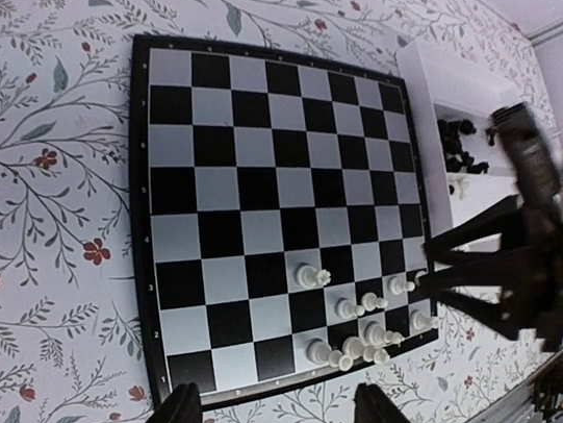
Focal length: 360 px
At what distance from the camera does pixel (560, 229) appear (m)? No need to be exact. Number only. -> 0.16
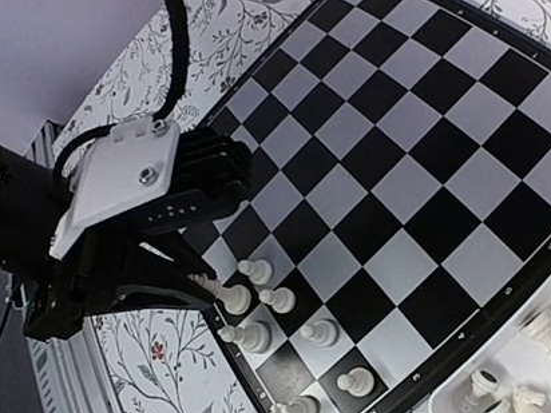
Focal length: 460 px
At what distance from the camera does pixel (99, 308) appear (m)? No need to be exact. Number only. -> 0.20
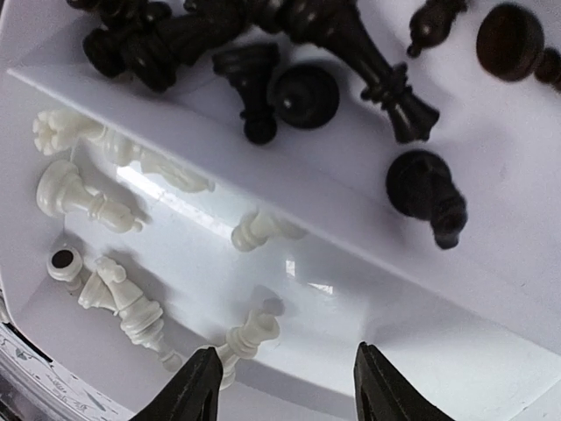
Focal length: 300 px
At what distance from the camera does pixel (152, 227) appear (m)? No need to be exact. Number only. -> 0.09
